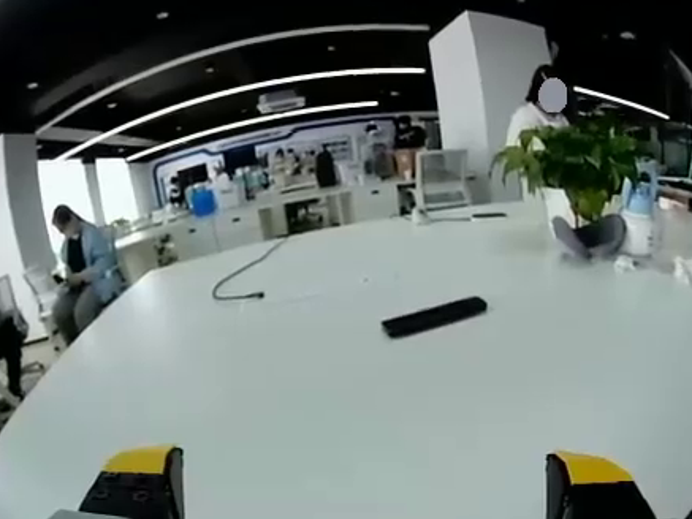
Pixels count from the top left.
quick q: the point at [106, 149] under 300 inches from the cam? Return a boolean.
true
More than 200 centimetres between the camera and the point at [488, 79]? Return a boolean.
true
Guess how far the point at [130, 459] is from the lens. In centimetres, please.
7.7 centimetres
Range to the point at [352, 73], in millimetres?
4808 millimetres
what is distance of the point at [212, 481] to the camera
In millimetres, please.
224 millimetres
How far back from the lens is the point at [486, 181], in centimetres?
289.6 centimetres
